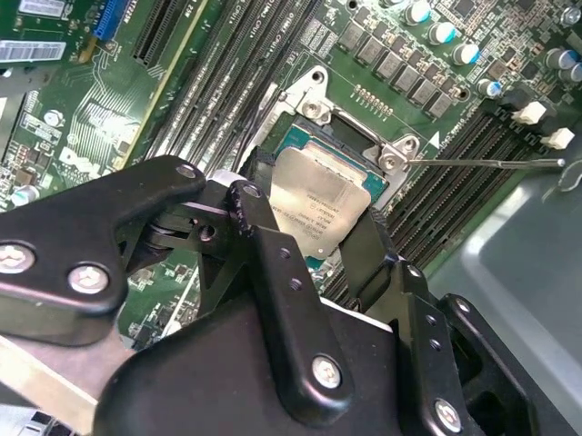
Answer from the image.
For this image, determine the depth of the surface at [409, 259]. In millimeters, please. around 204 millimeters
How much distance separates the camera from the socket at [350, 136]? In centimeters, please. around 17.5 centimeters
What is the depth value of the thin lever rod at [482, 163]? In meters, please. around 0.179 meters
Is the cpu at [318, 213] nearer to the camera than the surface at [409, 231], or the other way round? the cpu at [318, 213]
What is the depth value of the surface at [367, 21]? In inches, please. around 6.1 inches
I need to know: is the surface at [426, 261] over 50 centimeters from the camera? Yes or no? no
